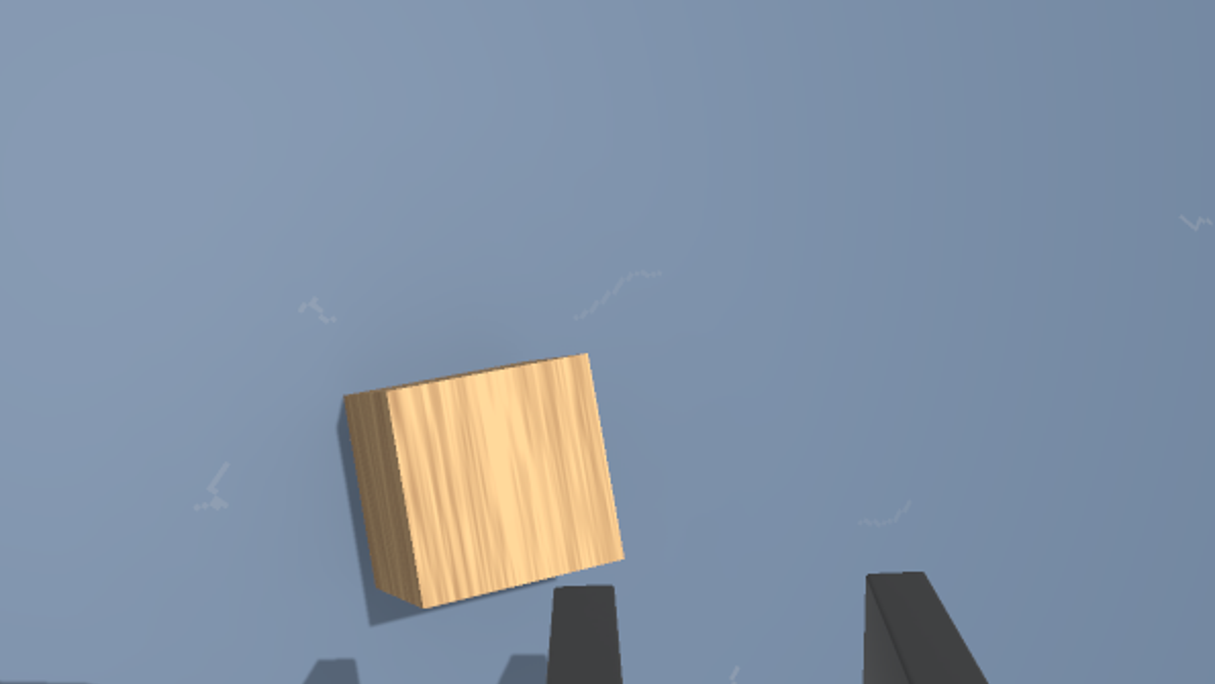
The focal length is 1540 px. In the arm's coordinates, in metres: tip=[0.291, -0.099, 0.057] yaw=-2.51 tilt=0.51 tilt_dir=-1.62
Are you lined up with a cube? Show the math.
Cube: pixel (482, 480)
Spot straight below the gripper: (510, 574)
Offset right in the image ≈ -0.003 m
Offset up in the image ≈ 0.012 m
Image right, in the arm's axes = (cos(yaw), sin(yaw)) = (cos(-2.51), sin(-2.51)) = (-0.807, -0.590)
Image up, in the arm's axes = (-sin(yaw), cos(yaw)) = (0.590, -0.807)
Move = offset right × image right + offset up × image up = -0.003 × (-0.807, -0.590) + 0.012 × (0.590, -0.807) = (0.010, -0.008) m
Target = tip + move = (0.291, -0.099) + (0.010, -0.008) = (0.301, -0.107) m
Length of the move = √(0.010² + (-0.008)²) = 0.013 m
Lined up (within 0.02 m)? 0.013 < 0.02, so yes
